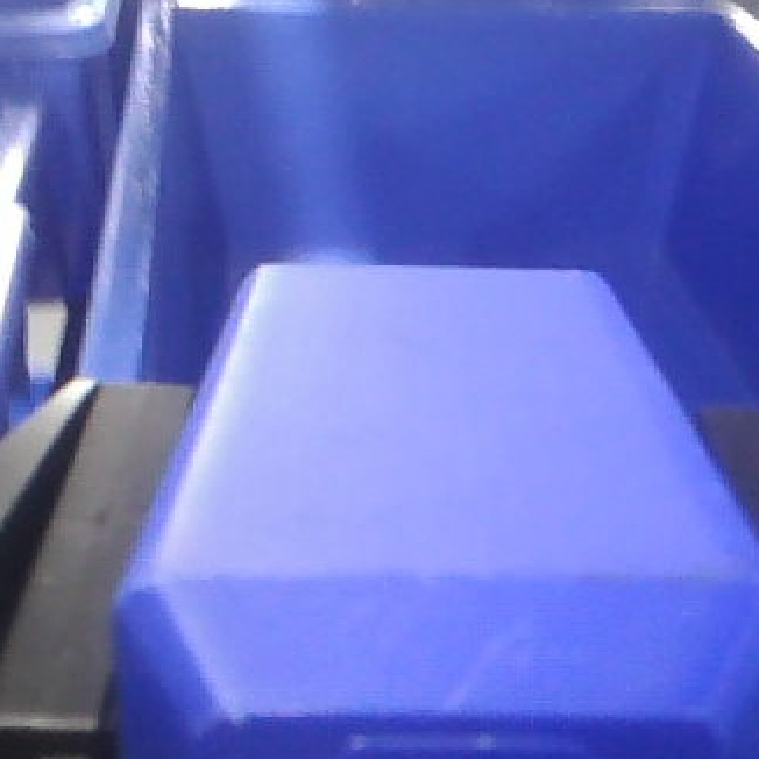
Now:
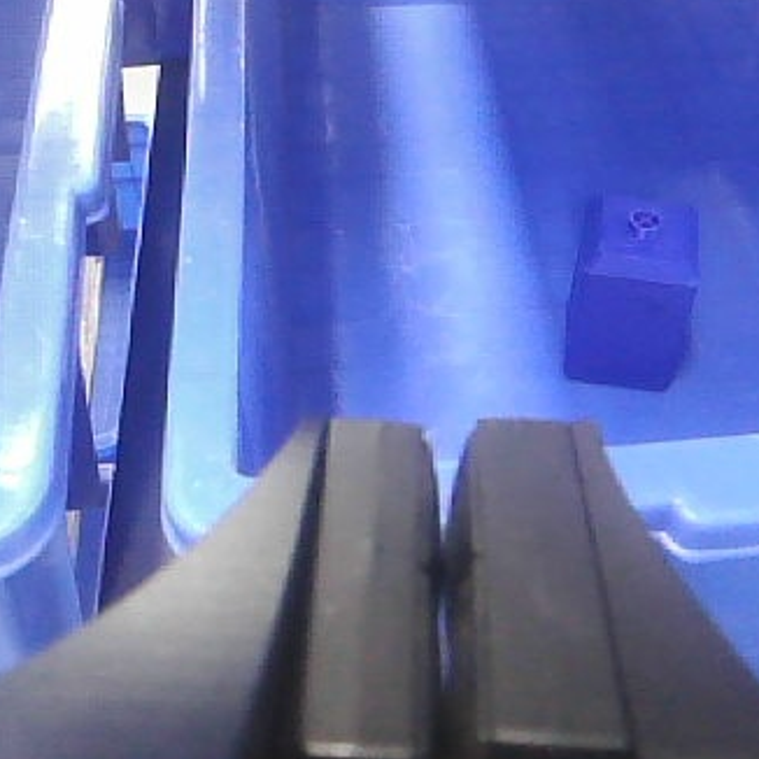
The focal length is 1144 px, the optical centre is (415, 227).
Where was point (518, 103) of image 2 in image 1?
hidden
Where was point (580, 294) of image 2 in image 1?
hidden
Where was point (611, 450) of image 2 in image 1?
hidden
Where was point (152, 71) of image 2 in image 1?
[59, 313]
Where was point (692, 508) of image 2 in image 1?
hidden
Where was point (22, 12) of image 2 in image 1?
out of view
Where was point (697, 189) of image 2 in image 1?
hidden
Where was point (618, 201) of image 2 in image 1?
hidden
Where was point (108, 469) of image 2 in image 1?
out of view
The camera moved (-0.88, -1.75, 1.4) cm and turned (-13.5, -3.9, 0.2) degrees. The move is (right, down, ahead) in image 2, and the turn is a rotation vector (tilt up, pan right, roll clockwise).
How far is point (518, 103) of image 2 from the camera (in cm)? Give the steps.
In image 1: hidden, so can't triangulate
Depth ≈ 62.9 cm
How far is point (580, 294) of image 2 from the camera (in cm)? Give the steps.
In image 1: hidden, so can't triangulate
Depth ≈ 44.7 cm
